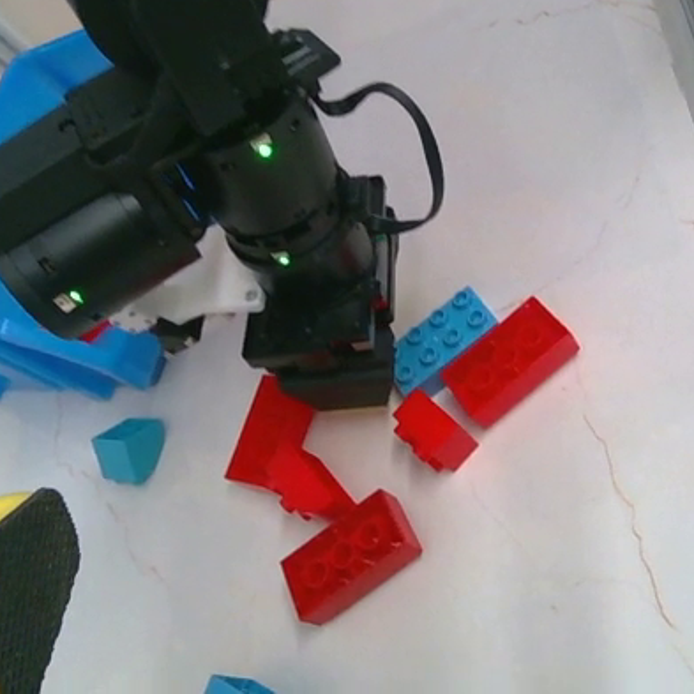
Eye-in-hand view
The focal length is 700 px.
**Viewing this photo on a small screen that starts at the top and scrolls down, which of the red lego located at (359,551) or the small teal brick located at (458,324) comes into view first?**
the small teal brick

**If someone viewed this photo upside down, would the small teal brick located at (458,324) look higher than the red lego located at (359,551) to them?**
no

